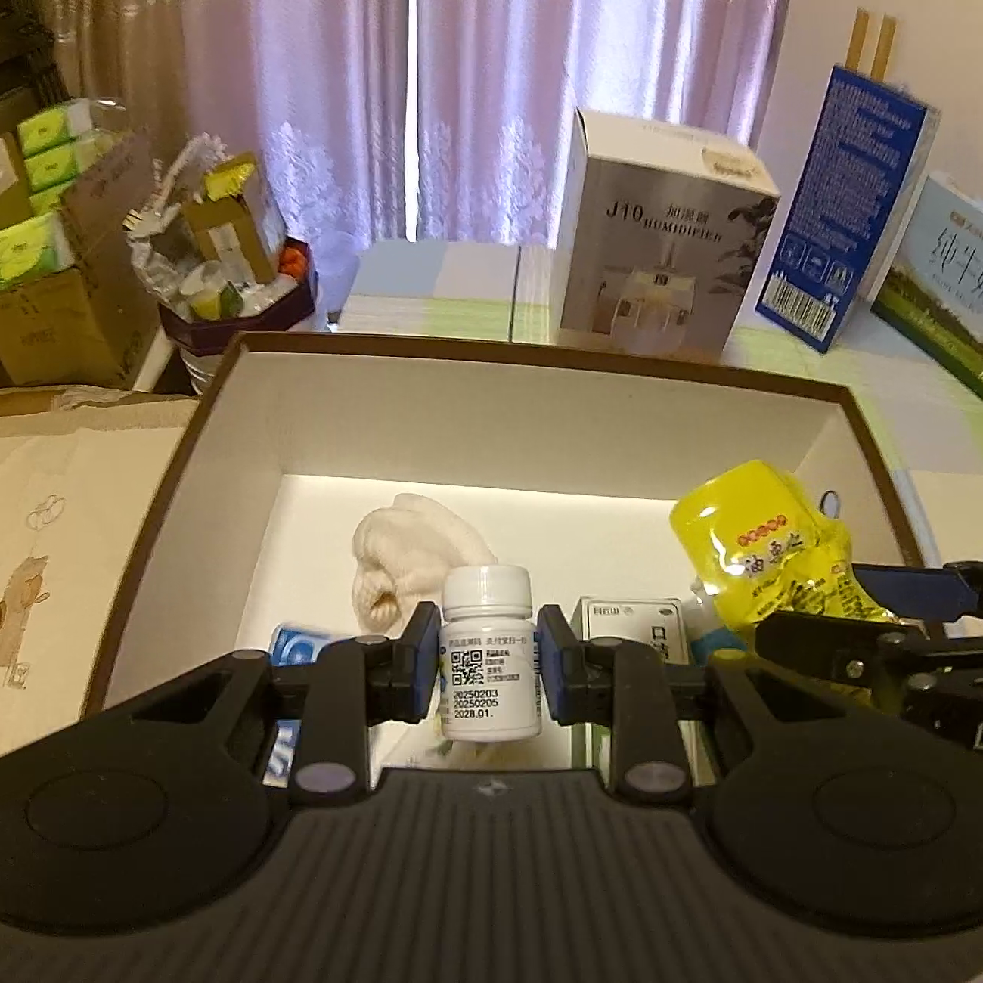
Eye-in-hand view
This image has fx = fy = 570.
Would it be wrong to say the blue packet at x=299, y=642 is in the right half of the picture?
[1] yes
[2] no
[1] yes
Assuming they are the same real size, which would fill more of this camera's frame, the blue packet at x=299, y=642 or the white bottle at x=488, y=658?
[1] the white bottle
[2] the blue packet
[1] the white bottle
